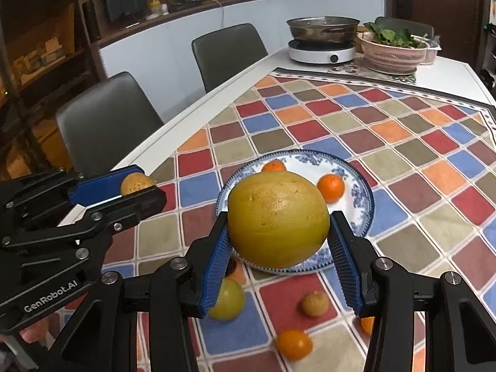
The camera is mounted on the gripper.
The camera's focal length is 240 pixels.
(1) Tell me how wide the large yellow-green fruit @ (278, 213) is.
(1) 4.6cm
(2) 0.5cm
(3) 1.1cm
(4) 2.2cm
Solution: 1
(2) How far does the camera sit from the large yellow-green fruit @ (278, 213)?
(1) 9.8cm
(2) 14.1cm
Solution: 1
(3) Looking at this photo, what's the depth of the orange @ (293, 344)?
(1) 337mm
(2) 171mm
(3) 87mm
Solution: 2
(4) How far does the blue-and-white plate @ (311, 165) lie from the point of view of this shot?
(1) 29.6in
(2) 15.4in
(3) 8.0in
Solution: 2
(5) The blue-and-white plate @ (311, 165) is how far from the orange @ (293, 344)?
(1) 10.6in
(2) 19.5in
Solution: 1
